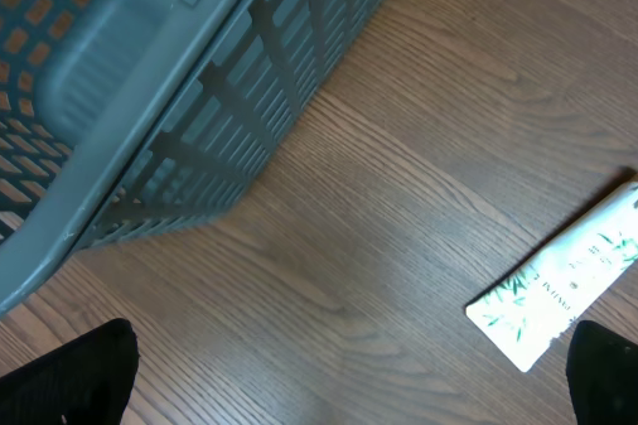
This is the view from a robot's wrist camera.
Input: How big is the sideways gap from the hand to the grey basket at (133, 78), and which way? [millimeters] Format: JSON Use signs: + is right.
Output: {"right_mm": -72}
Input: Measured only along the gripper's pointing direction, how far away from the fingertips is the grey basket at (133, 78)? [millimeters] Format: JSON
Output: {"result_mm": 73}
